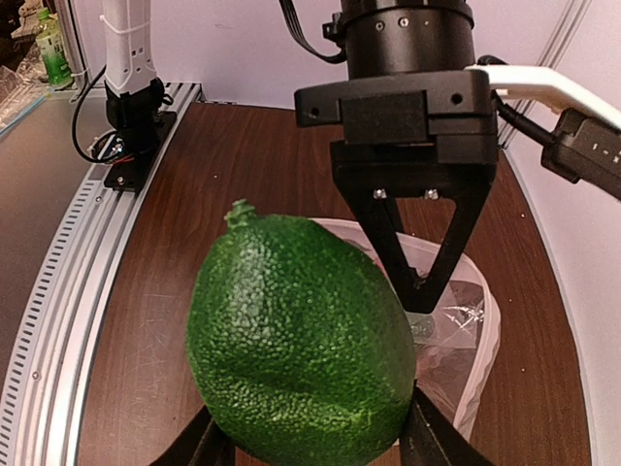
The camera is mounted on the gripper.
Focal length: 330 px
camera to pixel (477, 89) distance pls
Give it in inches. Round it. Answer in JSON. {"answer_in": 3}
camera to the green fruit at (302, 339) distance pls
Give it in inches. Round it. Answer in JSON. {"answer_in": 3}
camera to pixel (278, 227) distance pls
Give it in inches. Round it. Answer in JSON. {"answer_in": 3}
